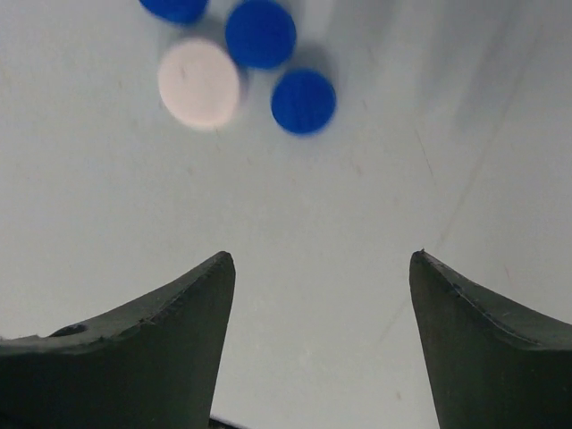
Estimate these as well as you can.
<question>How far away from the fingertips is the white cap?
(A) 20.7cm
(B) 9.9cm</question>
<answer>(B)</answer>
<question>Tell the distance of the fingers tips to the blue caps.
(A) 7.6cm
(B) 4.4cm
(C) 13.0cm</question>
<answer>(A)</answer>
